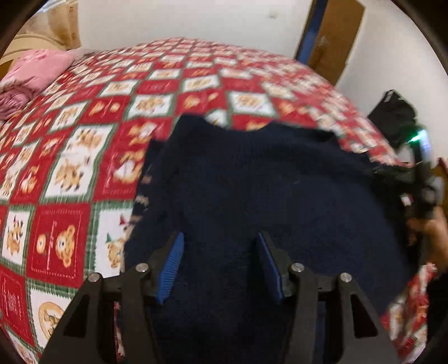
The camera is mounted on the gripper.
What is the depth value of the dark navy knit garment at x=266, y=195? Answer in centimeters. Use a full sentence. The camera sees the dark navy knit garment at x=266, y=195 at a depth of 14.7 cm.
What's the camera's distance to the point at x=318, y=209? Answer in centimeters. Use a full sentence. The point at x=318, y=209 appears at a camera distance of 14.3 cm.
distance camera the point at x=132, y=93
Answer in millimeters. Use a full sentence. From the lens, the point at x=132, y=93 is about 273 mm away.
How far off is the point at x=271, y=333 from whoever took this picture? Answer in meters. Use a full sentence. The distance from the camera to the point at x=271, y=333 is 0.086 m.
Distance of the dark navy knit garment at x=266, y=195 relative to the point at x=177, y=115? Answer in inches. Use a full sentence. A straight line from the point at x=177, y=115 to the dark navy knit garment at x=266, y=195 would be 7.4 in long.
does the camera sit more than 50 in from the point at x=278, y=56 Nope
